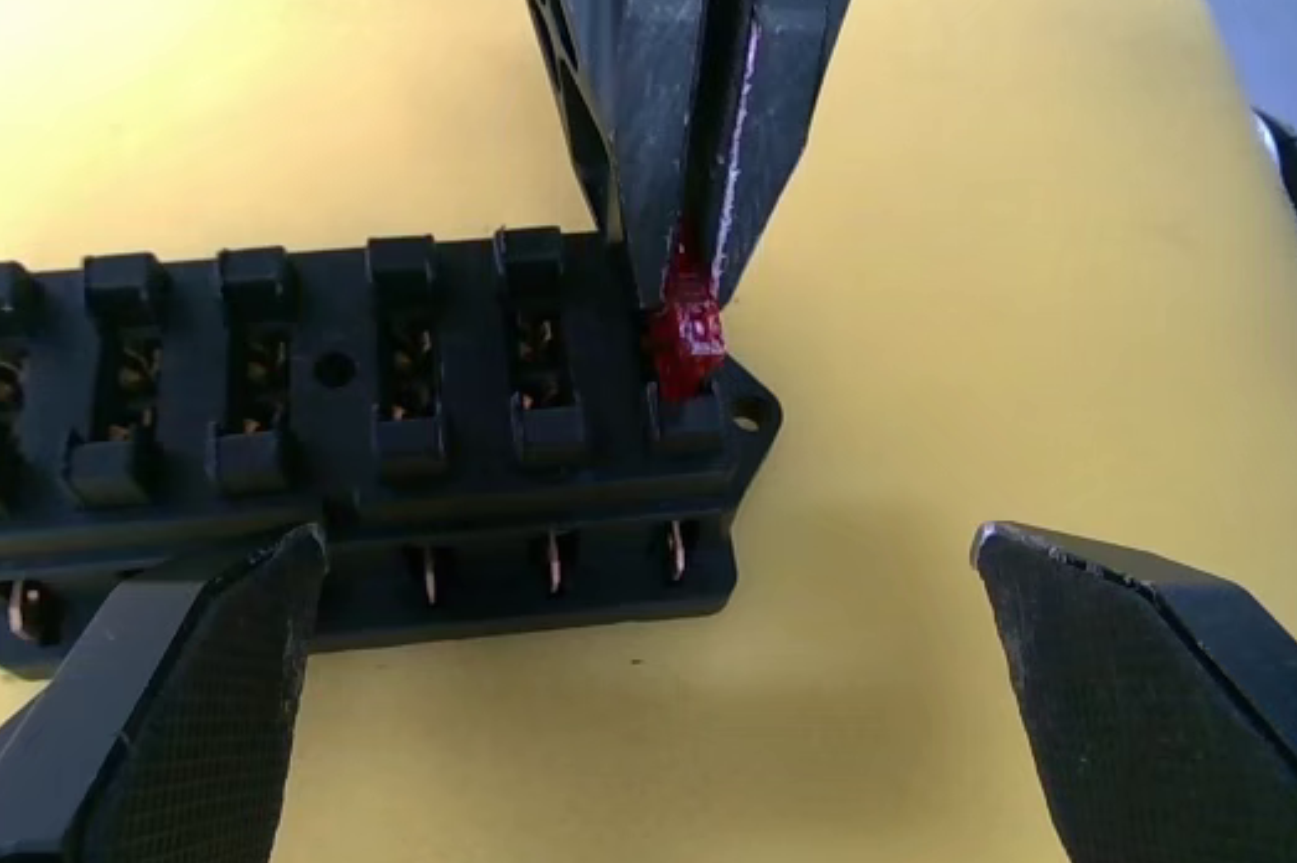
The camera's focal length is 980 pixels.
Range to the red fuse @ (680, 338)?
10.3 cm.

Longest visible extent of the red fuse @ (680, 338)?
1.5 cm.

